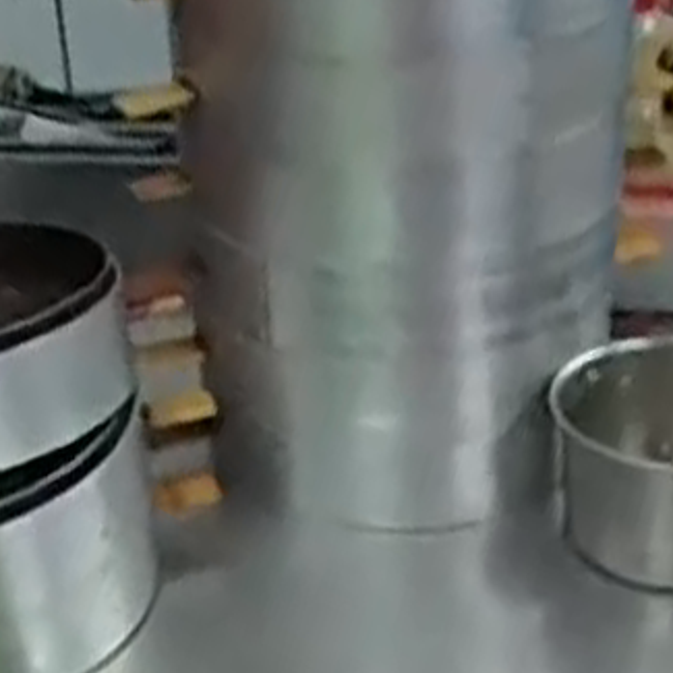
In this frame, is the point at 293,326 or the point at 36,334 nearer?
the point at 36,334

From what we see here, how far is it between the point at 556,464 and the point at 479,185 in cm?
18.4

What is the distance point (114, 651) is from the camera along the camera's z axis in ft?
3.15

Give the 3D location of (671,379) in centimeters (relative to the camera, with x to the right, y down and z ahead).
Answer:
(20.8, 2.8, 101.9)

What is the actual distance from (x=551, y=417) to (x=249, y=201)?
22.4 centimetres

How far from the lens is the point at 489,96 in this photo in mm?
878

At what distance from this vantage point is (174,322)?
39.49 inches

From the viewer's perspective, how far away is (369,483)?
100.7 cm

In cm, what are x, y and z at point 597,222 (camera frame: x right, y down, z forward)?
(16.1, -7.0, 102.2)

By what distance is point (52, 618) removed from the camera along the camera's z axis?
36.10 inches

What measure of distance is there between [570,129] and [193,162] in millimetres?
218

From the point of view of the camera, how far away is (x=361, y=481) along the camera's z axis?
1.01 m

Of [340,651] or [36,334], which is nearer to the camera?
[36,334]

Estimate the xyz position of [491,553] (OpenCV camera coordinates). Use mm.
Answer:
(98, 137, 1015)

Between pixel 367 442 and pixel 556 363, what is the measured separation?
0.13m

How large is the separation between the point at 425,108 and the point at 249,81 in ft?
0.33

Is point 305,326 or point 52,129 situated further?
point 52,129

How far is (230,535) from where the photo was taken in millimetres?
1017

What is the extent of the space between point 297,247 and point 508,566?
245 mm

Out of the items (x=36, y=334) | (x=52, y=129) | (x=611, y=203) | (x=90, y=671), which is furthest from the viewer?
(x=52, y=129)

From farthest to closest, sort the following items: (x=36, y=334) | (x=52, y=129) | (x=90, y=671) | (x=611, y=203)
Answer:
1. (x=52, y=129)
2. (x=611, y=203)
3. (x=90, y=671)
4. (x=36, y=334)

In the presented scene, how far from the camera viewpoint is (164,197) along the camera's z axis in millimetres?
961

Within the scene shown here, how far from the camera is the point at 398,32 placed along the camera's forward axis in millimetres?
864
